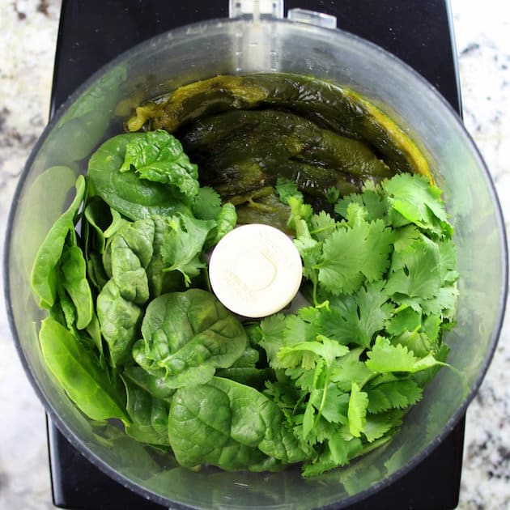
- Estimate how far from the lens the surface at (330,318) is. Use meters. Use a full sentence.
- The z-distance from the camera to the surface at (330,318) is 0.459 meters.
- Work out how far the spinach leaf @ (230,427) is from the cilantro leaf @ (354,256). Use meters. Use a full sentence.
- The Euclidean distance from the spinach leaf @ (230,427) to the cilantro leaf @ (354,256) measures 0.098 meters.
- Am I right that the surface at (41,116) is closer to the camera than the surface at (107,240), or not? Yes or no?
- no
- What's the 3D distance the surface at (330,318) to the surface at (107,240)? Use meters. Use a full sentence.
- The segment joining the surface at (330,318) and the surface at (107,240) has a length of 0.111 meters.
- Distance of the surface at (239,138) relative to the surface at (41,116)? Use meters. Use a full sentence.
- The segment joining the surface at (41,116) and the surface at (239,138) has a length of 0.129 meters.
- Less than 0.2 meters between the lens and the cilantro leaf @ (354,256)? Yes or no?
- no
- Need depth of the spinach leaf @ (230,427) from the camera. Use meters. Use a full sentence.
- The estimated depth of the spinach leaf @ (230,427) from the camera is 0.456 meters.
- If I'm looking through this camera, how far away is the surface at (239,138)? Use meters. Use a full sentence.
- The photo places the surface at (239,138) at a depth of 0.511 meters.
